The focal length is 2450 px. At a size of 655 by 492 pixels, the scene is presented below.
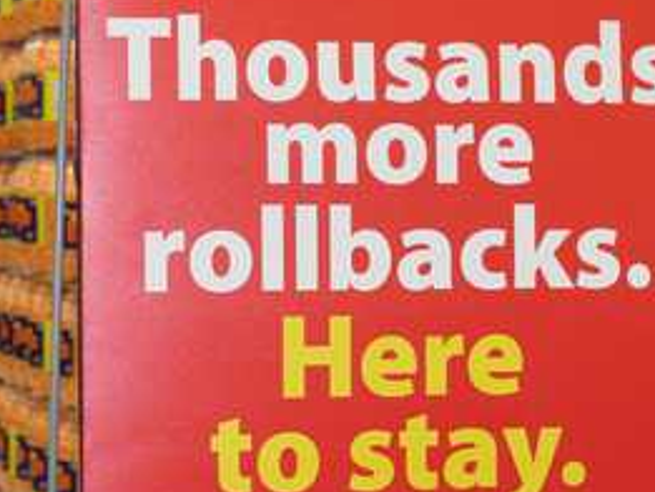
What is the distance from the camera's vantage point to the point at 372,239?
5.92 feet

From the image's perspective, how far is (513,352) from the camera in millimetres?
1835

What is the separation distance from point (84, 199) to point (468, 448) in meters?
0.34

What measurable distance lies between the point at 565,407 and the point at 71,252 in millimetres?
3532

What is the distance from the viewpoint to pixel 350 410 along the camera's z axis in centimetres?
180

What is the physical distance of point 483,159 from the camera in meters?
1.83

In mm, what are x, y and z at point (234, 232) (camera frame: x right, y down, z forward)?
(-67, -10, 1772)

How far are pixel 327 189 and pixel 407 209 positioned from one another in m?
0.06

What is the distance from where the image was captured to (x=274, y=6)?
179cm

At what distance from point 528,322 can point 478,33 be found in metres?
0.22

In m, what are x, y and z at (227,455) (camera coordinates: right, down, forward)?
(-0.07, 0.15, 1.77)

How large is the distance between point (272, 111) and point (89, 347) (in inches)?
8.6

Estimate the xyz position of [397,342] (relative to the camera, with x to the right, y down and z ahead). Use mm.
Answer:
(52, 71, 1810)

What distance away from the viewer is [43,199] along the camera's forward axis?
19.0 ft

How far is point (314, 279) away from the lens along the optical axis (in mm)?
1791

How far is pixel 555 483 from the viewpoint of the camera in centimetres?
185

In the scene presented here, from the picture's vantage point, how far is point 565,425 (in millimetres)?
1845

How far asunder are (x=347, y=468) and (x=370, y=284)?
0.14 metres
